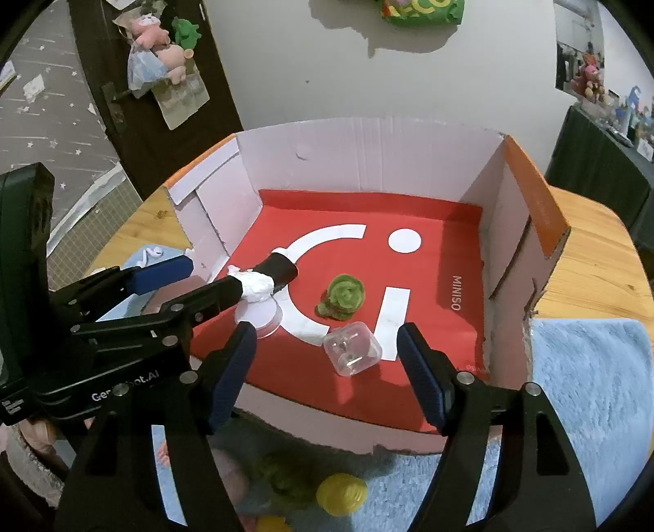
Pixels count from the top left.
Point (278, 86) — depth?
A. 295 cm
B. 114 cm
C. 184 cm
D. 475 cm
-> B
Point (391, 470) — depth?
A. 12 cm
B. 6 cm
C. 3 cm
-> A
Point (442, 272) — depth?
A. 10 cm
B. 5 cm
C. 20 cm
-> C
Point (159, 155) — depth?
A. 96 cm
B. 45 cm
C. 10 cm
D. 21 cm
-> A
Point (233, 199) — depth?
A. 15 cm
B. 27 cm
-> B
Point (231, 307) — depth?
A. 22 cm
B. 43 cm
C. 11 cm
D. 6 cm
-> A
